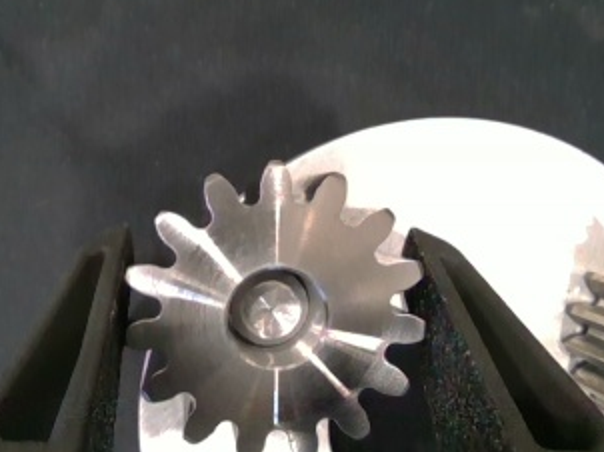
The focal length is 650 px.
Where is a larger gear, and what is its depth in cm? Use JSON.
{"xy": [277, 327], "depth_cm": 10.7}
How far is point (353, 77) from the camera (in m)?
0.154
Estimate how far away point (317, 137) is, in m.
0.156
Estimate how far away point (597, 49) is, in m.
0.158
